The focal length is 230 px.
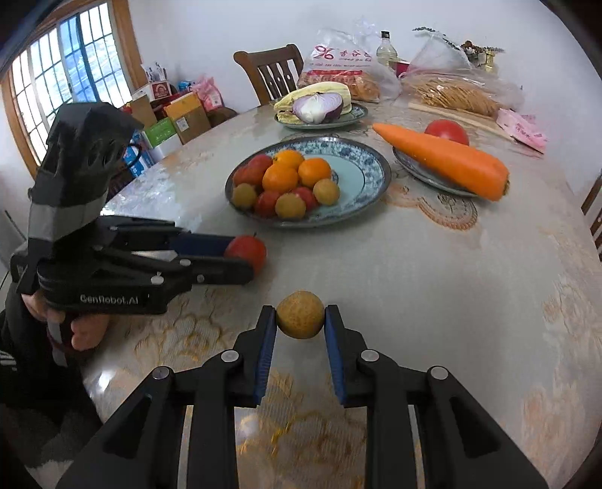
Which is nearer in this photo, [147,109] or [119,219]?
[119,219]

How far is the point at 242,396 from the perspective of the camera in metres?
0.063

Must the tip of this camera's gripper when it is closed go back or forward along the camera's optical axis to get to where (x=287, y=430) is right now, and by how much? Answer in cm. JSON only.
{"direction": "back", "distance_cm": 2.6}

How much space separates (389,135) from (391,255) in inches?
6.33

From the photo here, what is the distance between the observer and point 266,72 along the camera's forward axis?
2.324 feet

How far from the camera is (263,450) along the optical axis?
0.096 meters

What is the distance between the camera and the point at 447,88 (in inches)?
14.83

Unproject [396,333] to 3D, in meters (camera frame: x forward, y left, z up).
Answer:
(0.134, -0.060, -0.051)

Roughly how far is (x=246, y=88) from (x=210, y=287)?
170.1 centimetres

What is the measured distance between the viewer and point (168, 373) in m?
0.063

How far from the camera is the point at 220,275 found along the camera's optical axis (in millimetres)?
138

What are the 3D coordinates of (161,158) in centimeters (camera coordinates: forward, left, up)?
(134.1, 100.5, 67.9)

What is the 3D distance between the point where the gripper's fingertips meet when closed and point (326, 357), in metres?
0.031

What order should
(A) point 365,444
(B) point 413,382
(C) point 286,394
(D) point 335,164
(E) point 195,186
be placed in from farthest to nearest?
1. (E) point 195,186
2. (D) point 335,164
3. (C) point 286,394
4. (A) point 365,444
5. (B) point 413,382

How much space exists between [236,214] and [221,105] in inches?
70.27

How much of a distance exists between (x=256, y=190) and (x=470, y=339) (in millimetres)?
217

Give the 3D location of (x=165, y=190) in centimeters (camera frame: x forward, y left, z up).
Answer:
(30.2, 20.9, 9.5)

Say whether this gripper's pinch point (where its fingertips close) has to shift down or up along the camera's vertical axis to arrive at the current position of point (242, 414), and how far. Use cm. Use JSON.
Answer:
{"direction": "down", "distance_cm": 6.1}

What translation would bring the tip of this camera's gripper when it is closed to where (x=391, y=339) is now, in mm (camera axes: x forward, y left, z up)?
(2, -56, -18)

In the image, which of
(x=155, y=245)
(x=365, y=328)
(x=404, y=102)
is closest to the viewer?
(x=365, y=328)

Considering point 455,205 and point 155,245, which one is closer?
point 155,245

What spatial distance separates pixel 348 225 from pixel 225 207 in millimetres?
135

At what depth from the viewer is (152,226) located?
0.528 feet

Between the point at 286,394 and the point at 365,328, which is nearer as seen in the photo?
the point at 286,394

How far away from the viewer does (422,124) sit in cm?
35.7

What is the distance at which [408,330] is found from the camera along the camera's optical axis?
0.133 meters

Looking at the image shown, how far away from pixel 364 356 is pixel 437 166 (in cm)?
21.1
